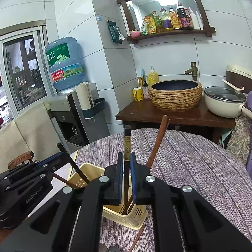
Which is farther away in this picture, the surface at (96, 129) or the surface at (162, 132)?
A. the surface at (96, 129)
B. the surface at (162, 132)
A.

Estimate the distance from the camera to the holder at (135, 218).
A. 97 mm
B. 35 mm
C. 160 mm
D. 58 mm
C.

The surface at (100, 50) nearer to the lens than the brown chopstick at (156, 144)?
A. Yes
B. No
B.

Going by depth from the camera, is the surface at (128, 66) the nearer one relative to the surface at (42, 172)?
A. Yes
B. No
B.

